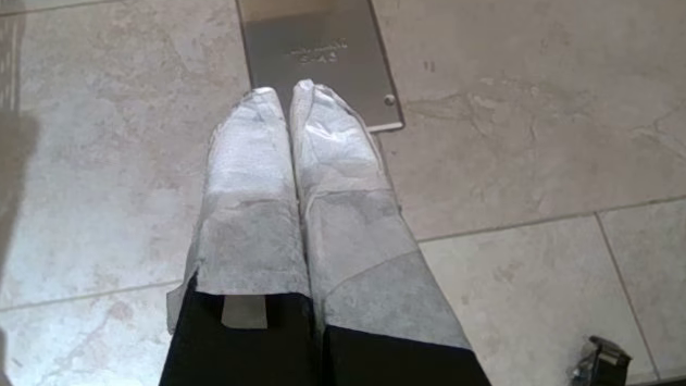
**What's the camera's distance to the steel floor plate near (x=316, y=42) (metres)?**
0.786 metres

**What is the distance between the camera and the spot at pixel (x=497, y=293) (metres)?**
0.752 metres

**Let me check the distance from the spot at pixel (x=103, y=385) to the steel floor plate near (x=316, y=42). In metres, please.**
0.428 metres

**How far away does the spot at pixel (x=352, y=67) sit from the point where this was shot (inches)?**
30.8 inches

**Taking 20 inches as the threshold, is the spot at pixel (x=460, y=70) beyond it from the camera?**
yes

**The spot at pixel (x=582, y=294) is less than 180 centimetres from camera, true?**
yes

